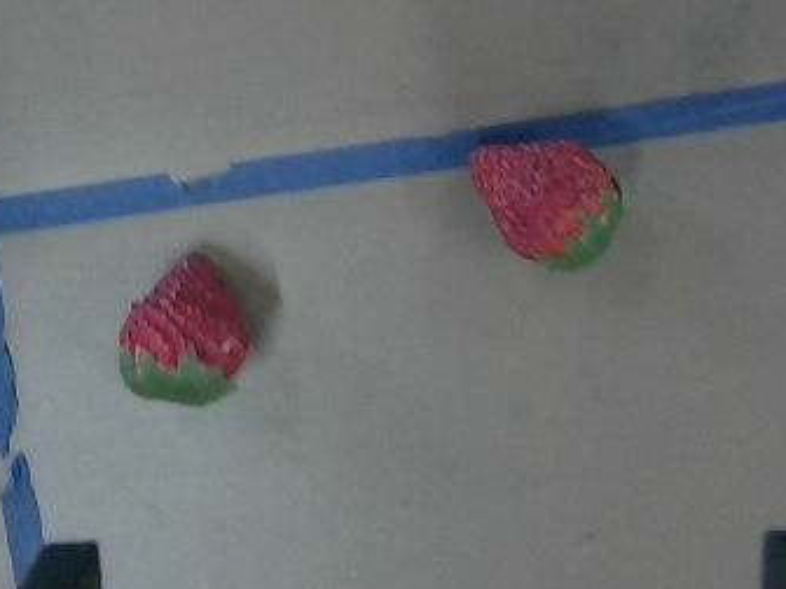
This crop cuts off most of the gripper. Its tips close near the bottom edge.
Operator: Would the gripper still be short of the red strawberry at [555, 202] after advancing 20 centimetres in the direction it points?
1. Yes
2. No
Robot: 2
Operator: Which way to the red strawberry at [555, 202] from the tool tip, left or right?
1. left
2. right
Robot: 2
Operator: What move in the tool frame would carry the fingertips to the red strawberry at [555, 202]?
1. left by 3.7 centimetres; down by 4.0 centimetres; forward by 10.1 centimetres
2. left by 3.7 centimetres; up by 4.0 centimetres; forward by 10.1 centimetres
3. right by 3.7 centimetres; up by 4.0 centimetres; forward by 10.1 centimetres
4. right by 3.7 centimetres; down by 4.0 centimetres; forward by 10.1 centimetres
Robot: 3
